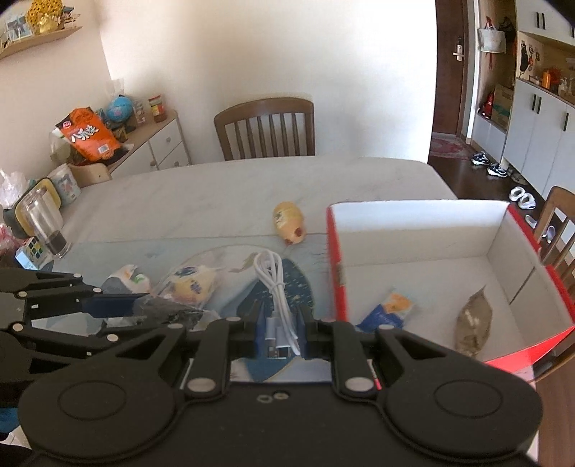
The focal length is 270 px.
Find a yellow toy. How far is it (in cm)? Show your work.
Location: (288, 221)
Edge pixels: (273, 225), (304, 220)
Apparent size = √((304 − 273)² + (225 − 220)²) = 31 px
Actual size ≈ 4.8 cm
Distance = focal length × actual size / apparent size = 270 × 4.8 / 31 = 41.8 cm
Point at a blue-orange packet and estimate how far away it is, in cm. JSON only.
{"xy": [386, 311], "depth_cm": 30.2}
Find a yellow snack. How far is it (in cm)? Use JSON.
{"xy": [191, 287], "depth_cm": 33.6}
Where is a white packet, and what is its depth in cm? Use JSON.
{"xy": [126, 278], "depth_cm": 37.3}
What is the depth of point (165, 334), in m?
0.083
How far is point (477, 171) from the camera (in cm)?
193.3
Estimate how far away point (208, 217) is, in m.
0.517
